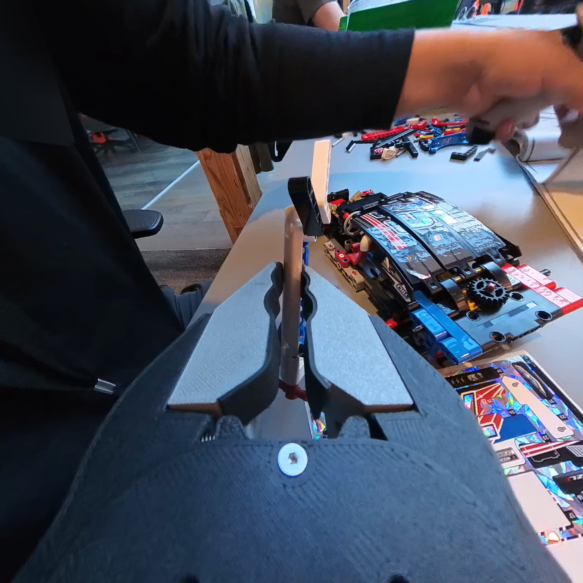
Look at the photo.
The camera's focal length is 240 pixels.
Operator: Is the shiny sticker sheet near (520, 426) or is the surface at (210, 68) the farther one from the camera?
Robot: The surface at (210, 68)
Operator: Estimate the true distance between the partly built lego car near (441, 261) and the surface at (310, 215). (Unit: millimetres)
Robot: Approx. 103 mm
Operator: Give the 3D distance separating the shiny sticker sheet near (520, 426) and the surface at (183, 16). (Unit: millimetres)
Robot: Approx. 410 mm
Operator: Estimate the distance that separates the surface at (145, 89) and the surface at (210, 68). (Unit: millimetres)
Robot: Approx. 69 mm
